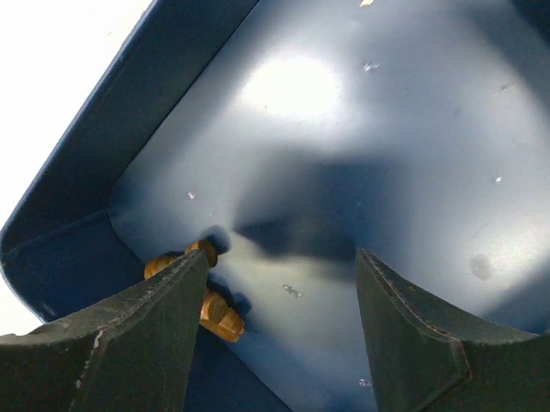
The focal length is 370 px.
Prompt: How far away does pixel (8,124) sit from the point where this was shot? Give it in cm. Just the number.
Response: 19.0

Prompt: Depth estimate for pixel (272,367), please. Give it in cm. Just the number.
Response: 18.6

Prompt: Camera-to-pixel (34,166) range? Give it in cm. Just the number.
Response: 19.3

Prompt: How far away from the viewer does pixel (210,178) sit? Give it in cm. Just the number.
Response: 16.6

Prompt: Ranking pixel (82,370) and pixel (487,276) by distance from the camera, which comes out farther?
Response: pixel (487,276)

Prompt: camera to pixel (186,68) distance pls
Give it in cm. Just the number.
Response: 13.5

